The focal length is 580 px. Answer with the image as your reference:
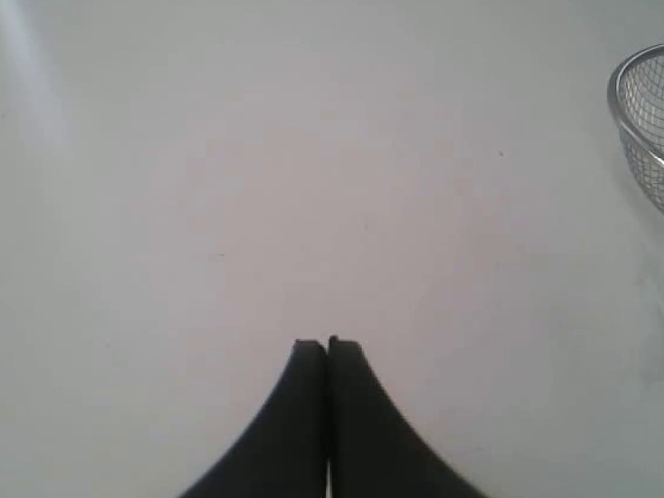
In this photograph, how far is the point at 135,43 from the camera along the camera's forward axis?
0.525 metres

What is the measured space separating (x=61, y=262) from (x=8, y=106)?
194 mm

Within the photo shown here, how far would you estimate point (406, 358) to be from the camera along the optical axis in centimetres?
27.7

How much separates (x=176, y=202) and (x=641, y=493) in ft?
0.908

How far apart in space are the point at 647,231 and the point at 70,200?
34.5 cm

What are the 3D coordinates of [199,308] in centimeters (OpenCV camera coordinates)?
(-6.7, 3.0, 29.7)

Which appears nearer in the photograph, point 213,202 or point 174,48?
point 213,202

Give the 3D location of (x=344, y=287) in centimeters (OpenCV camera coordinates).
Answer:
(0.7, 2.0, 31.0)

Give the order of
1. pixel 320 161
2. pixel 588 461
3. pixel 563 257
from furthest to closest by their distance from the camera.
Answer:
pixel 320 161 → pixel 563 257 → pixel 588 461

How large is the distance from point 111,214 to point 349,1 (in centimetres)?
36.9

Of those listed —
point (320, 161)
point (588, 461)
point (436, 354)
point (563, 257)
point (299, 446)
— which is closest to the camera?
point (299, 446)

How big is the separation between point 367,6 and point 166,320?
42.3cm

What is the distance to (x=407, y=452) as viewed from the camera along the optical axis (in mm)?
78

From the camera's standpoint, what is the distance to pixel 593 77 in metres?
0.478

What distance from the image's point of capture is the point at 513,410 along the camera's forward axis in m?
0.259

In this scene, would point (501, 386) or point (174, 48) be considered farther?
point (174, 48)

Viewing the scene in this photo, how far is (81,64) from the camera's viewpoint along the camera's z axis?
492 millimetres

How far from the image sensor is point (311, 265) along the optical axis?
1.052 feet

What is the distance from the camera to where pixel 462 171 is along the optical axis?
1.272ft

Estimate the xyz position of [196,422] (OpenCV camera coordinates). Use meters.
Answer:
(-0.057, 0.073, 0.250)

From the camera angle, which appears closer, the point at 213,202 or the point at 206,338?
the point at 206,338

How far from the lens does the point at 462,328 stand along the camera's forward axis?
0.955 feet

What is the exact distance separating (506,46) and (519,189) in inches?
8.07
